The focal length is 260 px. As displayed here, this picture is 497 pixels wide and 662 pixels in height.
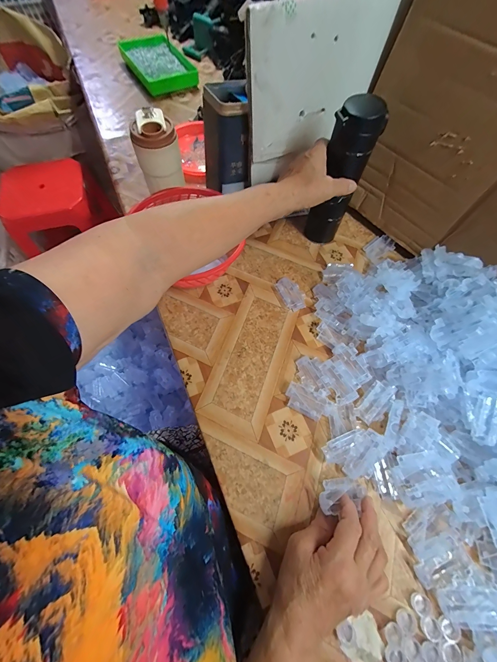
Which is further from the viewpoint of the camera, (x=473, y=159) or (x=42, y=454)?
(x=473, y=159)

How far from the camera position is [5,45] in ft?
3.26

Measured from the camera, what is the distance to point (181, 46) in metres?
0.89

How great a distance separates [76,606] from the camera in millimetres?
153

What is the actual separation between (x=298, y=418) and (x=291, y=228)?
15.09 inches

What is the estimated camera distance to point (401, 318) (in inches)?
16.17

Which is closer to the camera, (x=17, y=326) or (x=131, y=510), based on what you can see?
(x=17, y=326)

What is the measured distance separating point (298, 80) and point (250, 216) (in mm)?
234

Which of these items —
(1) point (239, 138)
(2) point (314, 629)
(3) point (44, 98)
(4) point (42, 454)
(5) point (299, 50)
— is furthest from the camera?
(3) point (44, 98)

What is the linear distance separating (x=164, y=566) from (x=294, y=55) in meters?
0.59

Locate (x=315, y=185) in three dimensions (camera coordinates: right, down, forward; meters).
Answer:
(0.094, -0.206, 0.372)

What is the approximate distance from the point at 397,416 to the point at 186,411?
2.057 feet

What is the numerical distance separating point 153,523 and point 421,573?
0.34 m

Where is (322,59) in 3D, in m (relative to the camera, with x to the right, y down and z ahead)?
(0.106, -0.389, 0.376)

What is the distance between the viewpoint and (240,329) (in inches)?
17.91

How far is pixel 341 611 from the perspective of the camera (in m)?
0.27

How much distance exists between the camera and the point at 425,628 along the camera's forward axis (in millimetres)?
300

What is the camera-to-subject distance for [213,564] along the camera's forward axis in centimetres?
23.7

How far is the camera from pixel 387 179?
48.2cm

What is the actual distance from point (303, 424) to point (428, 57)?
53.2 centimetres

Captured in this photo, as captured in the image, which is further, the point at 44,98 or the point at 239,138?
the point at 44,98

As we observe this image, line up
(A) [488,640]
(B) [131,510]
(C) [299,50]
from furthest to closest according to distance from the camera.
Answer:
1. (C) [299,50]
2. (A) [488,640]
3. (B) [131,510]

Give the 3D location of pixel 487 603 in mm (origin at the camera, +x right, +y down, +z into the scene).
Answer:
(271, 310, 299)
